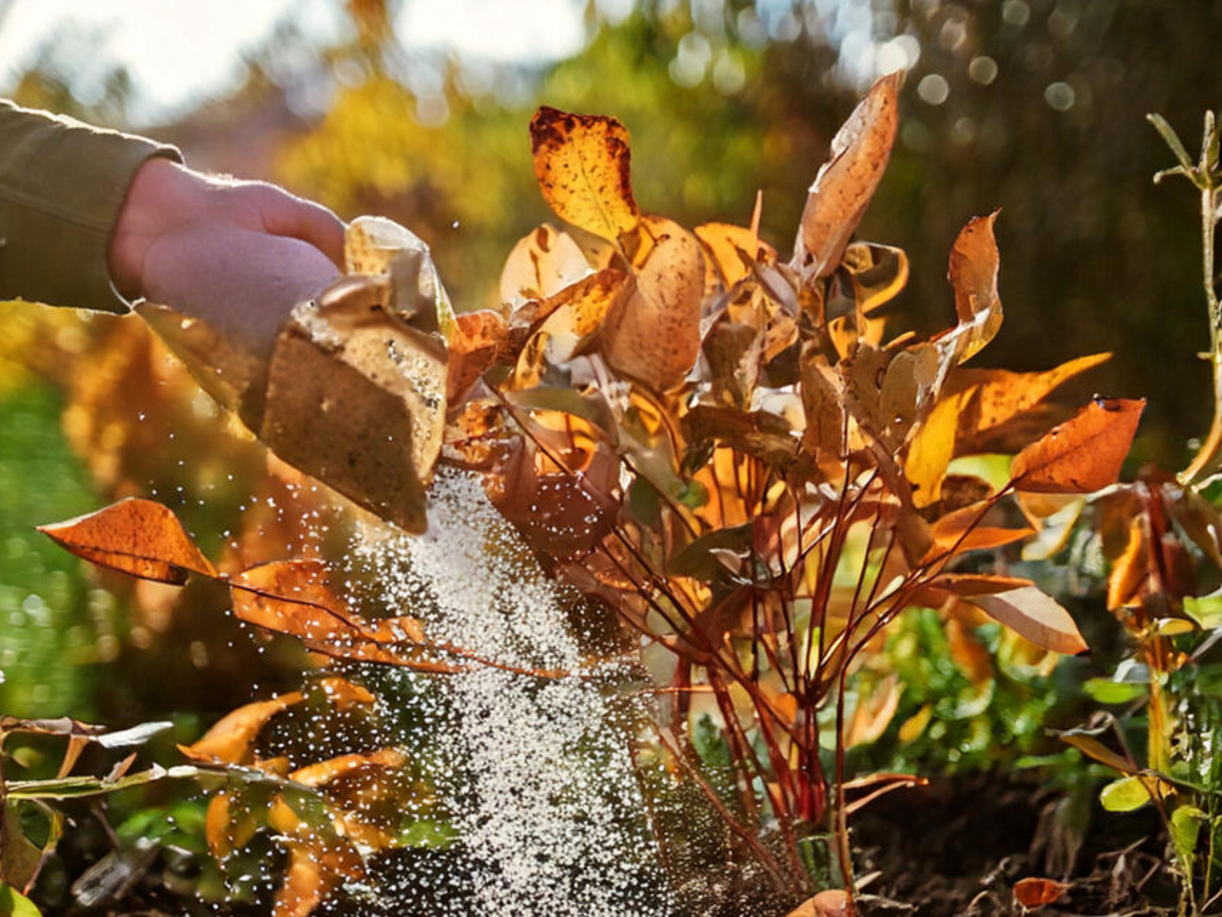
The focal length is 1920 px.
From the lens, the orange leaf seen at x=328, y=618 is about 97.5 centimetres away.
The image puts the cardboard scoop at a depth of 79.5 centimetres.
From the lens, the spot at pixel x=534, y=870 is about 112.7 centimetres away.
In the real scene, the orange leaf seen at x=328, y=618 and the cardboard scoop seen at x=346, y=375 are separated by 20.9 centimetres, point to point.
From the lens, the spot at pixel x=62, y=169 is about 92.5 centimetres away.
